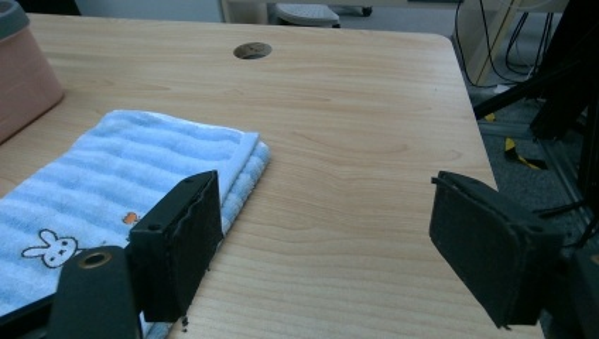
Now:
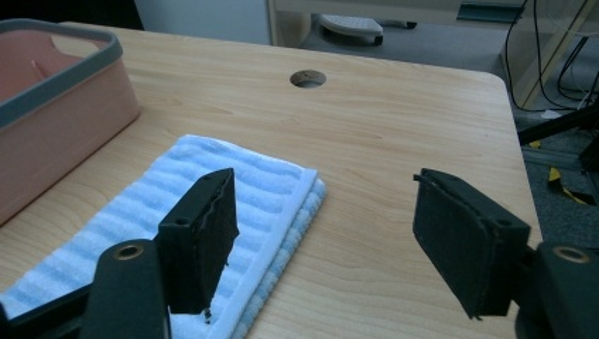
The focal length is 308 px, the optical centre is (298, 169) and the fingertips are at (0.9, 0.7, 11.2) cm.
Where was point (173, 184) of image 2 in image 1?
[95, 161]
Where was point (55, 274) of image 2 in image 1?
out of view
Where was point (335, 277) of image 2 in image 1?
[281, 241]
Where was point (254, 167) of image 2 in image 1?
[190, 136]
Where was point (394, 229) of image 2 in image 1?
[345, 186]
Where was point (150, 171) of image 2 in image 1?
[69, 151]
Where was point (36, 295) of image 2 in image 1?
out of view
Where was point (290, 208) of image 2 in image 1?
[228, 173]
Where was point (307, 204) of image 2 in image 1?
[248, 167]
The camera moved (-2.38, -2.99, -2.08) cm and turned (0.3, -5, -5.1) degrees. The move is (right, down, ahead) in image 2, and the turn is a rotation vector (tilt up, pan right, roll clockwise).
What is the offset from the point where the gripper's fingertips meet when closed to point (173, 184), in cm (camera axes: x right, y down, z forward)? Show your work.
Match in image 1: (95, 161)
Lens distortion: small
Without the rotation = (95, 161) rotated by (-0.3, 5, 5.1) degrees = (133, 147)
Parallax in x = 133 − 173 = -40 px
Pixels from centre = 133 − 298 = -165 px
Depth = (focal length × move right − pixels from centre × move ahead) ÷ parallax = (308 × (-2.38) − (-165) × (-2.08)) ÷ (-40) = (-733.04 − 343.2) ÷ (-40) = -1076.24 ÷ (-40) = 26.9 cm
Right of the camera = (x − centre x) × depth ÷ focal length = (173 − 298) × 26.9 ÷ 308 = -10.9 cm
Down from the camera = (y − centre y) × depth ÷ focal length = (184 − 169) × 26.9 ÷ 308 = 1.3 cm
From the fingertips = (right, down, depth) − fingertips = (-10.9, 1.3, 26.9) − (0.9, 0.7, 11.2) = (-11.8, 0.6, 15.7) cm
If I closed now, would that point be between the fingertips? no
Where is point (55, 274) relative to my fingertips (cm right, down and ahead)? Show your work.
Match in image 1: out of view, so can't triangulate
Estimated depth ≈ 20.5 cm
Right of the camera ≈ -16.4 cm
Down from the camera ≈ 7.1 cm
From the fingertips = (right, down, depth) − fingertips = (-16.4, 7.1, 20.5) − (0.9, 0.7, 11.2) = (-17.3, 6.4, 9.3) cm
If I closed now, would that point be between the fingertips? no
